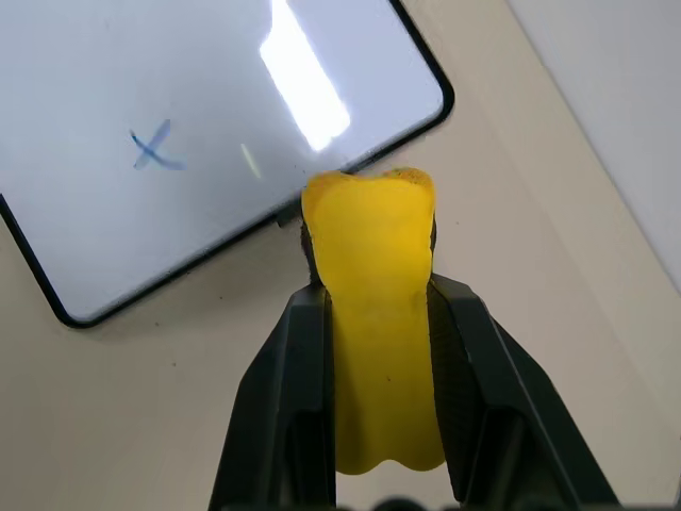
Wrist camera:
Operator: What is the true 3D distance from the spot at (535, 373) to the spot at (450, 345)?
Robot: Straight line: 0.6in.
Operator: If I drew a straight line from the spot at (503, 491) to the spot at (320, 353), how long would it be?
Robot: About 1.4in apart.
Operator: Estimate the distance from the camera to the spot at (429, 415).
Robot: I'd say 3.3in.
